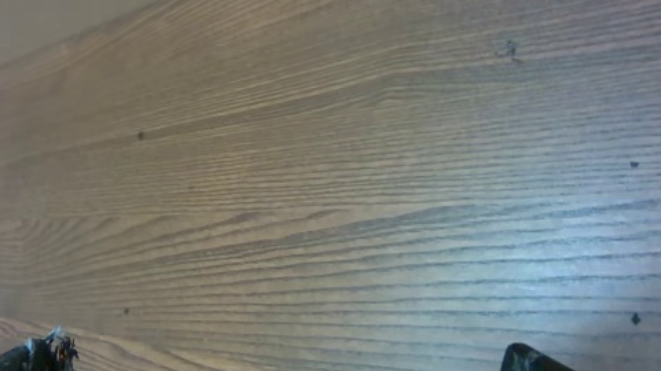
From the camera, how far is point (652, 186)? 25.3 centimetres.
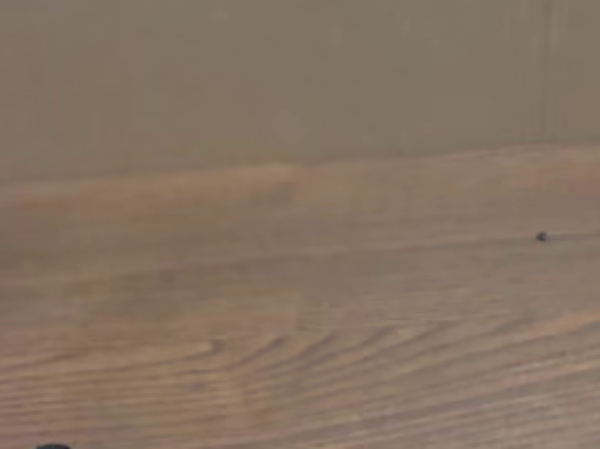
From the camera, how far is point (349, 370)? 37.3 centimetres.
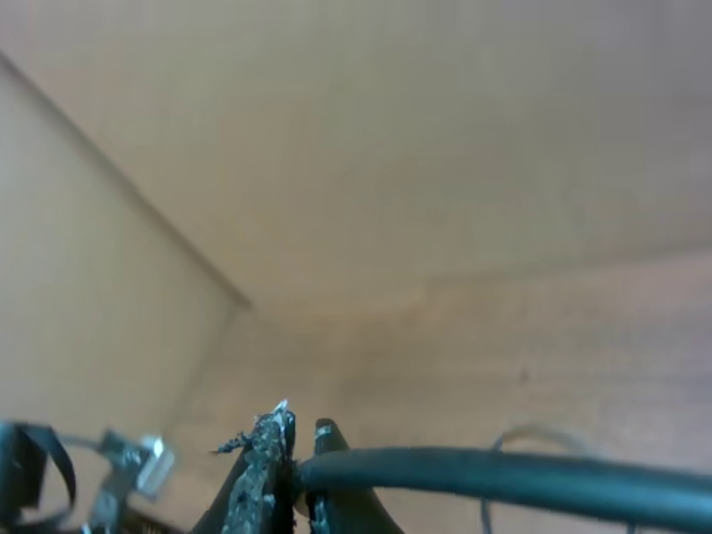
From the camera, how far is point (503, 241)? 67.5 centimetres.
